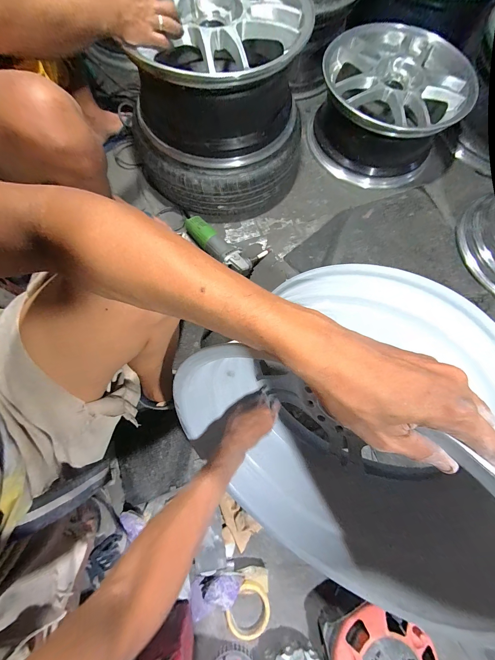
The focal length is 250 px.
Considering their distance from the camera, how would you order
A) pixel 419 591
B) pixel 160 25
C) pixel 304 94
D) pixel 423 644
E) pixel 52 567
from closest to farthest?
pixel 419 591
pixel 52 567
pixel 423 644
pixel 160 25
pixel 304 94

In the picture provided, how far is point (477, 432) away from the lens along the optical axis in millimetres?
151

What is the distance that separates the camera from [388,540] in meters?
0.399

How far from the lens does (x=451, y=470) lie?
0.182 metres

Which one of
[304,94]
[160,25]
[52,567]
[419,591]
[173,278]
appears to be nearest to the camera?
[173,278]

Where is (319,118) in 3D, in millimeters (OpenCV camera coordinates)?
(254, -744, 905)

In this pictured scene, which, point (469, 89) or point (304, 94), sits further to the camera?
point (304, 94)

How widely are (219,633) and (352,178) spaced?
1.337 m

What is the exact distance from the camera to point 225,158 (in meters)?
0.692

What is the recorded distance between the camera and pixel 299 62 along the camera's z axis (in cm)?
94.8

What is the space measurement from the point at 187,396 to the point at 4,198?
325mm

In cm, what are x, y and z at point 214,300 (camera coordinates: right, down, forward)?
(-2.1, -1.9, 16.7)

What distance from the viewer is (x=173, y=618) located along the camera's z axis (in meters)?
0.500

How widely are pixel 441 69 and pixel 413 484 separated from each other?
1.222m

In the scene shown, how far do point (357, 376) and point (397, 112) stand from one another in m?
1.029

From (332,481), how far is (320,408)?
0.171 meters

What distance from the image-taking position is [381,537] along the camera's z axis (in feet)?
1.337

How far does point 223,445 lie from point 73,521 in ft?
0.808

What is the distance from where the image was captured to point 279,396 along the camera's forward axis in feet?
1.871

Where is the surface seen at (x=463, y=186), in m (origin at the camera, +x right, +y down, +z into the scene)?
(0.748, -0.497, 0.886)

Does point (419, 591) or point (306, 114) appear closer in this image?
point (419, 591)

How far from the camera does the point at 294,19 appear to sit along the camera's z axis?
0.597m

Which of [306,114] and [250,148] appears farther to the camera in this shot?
[306,114]
